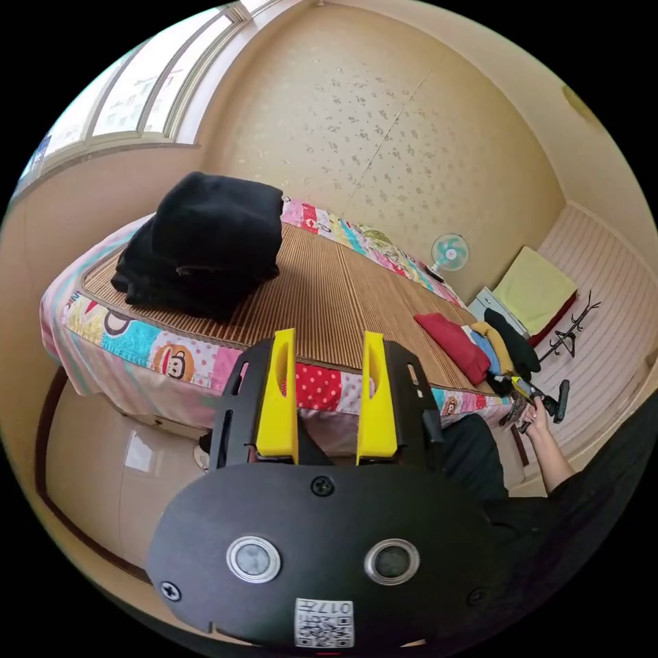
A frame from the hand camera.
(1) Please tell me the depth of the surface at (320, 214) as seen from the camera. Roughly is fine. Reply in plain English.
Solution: Its depth is about 6 ft.
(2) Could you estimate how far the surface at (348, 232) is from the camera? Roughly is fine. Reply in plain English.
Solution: 6 ft from the camera.
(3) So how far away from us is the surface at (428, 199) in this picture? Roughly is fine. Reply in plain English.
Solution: Approximately 6 ft.
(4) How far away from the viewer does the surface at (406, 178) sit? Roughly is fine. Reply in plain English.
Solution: Its depth is about 5 ft.
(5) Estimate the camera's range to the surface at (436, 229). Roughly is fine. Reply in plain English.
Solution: Close to 7 ft.
